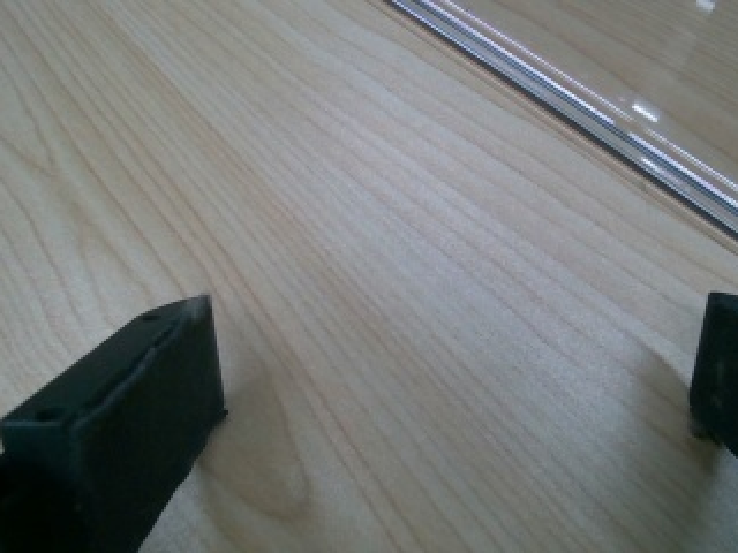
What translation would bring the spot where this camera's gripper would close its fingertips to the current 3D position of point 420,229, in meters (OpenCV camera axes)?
(-0.006, -0.017, 0.004)

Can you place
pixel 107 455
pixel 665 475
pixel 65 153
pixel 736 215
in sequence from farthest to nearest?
pixel 65 153 → pixel 736 215 → pixel 665 475 → pixel 107 455

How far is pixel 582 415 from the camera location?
0.093 metres

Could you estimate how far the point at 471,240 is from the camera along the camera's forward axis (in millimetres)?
113

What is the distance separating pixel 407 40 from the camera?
0.144 metres

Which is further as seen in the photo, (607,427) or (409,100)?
(409,100)

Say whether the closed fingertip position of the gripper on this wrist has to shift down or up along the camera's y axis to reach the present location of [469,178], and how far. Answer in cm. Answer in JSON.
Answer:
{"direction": "up", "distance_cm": 3.0}

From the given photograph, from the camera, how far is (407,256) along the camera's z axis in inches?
4.40

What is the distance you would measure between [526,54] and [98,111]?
118 millimetres

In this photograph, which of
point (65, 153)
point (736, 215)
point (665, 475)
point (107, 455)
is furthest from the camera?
point (65, 153)

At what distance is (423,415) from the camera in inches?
3.77

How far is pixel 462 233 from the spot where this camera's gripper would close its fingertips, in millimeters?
17

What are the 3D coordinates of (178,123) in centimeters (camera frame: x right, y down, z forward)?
(-4.9, -4.0, 13.5)

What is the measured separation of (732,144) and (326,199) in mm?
103

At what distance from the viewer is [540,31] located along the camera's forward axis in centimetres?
14.2

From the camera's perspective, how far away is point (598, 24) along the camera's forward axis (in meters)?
0.142

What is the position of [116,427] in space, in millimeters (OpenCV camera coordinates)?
(-29, 17, 59)

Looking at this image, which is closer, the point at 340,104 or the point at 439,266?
the point at 439,266

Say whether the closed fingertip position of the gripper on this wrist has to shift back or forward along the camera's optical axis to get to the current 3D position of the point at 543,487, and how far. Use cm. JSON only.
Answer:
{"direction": "back", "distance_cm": 2.3}

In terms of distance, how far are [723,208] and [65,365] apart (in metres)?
0.148

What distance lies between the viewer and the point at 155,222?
0.121 m

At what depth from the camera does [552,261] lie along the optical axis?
10.9 cm

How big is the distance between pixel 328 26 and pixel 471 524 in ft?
0.447

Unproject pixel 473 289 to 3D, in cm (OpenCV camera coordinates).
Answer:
(2.3, 0.3, 10.7)

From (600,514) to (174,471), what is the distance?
71 millimetres

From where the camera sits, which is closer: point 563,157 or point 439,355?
point 439,355

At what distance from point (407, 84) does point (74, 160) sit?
8.7 cm
